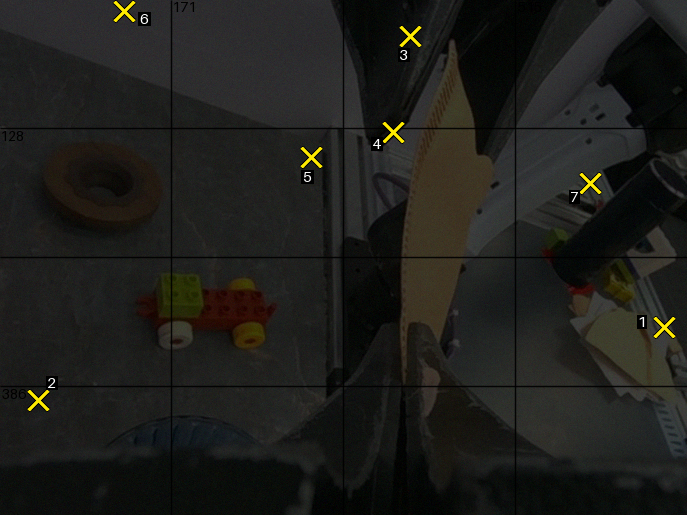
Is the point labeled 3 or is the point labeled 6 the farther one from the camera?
point labeled 6

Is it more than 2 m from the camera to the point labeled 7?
No.

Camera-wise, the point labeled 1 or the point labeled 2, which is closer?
point labeled 2

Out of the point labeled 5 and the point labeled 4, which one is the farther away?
point labeled 5

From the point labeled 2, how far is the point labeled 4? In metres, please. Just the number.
0.399

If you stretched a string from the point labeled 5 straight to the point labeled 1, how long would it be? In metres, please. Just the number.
0.589

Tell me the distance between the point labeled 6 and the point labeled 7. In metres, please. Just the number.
0.811

